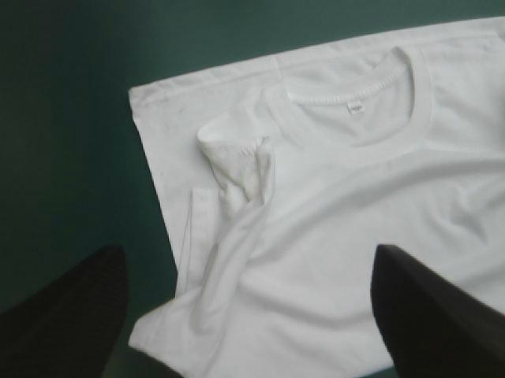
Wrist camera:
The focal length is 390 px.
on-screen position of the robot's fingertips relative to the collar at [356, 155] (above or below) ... below
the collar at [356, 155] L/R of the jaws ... right
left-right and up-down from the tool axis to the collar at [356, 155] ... right: 4.4 inches; down: 2.3 inches
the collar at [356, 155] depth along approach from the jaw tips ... 11.3 inches
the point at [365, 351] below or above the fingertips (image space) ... below
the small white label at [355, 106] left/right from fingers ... right: 4.6 inches
